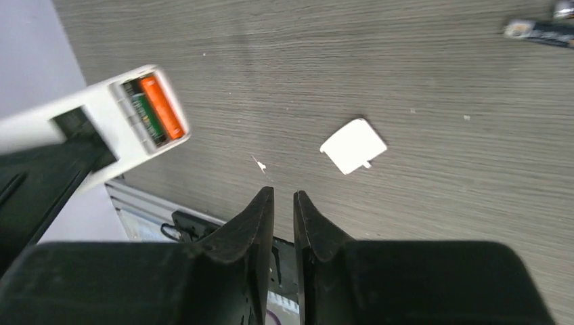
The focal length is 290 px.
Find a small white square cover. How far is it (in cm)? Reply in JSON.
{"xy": [353, 145], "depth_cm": 24.7}
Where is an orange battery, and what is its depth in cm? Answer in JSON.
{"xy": [148, 82], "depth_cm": 18.3}
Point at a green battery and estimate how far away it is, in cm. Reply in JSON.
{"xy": [136, 95], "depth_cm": 18.0}
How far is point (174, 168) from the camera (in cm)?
42.0
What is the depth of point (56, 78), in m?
0.47
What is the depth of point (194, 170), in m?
0.40
